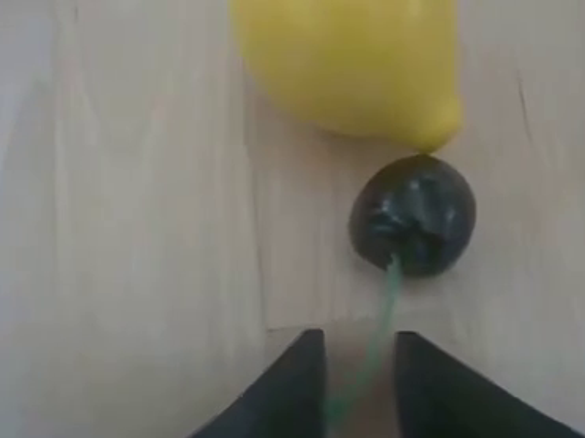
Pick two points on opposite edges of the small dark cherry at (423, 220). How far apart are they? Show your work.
True span ≈ 2.3 cm
Edges: (364, 190), (467, 242)
Span in pixels = √((467 - 364)² + (242 - 190)²) = 115 px
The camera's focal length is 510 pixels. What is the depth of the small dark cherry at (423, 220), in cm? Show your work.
Distance from the camera = focal length · true span / span in pixels = 510 · 2.3 / 115 = 10.2 cm
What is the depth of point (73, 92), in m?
0.119
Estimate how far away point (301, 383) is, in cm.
7.7
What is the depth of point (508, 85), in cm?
11.7
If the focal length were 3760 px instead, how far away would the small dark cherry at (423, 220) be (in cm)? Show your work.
Distance from the camera = focal length · true span / span in pixels = 3760 · 2.3 / 115 = 75.2 cm
